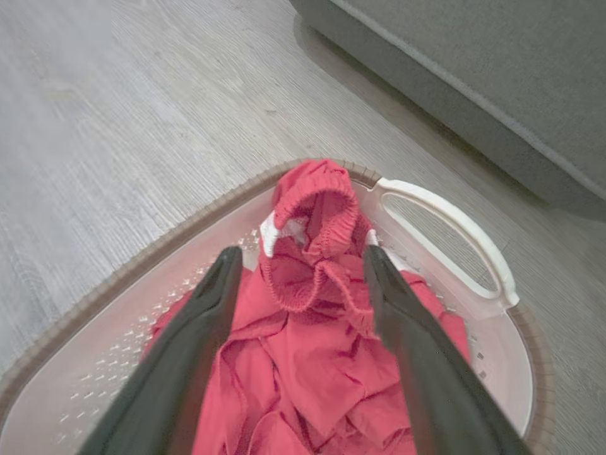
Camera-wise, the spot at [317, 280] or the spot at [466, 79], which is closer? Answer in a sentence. Pretty sure it's the spot at [317, 280].
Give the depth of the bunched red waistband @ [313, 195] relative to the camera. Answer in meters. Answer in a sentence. It's 0.19 m away.
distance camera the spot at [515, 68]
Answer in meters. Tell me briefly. About 0.25 m from the camera.
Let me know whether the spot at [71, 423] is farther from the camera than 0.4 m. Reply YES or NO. NO
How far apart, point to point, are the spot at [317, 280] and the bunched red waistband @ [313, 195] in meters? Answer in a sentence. They're about 0.05 m apart.
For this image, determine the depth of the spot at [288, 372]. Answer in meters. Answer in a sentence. I'd estimate 0.20 m.
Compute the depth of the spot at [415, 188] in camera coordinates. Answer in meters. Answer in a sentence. It's 0.20 m away.
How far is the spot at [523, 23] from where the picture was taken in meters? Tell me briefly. Roughly 0.22 m from the viewpoint.
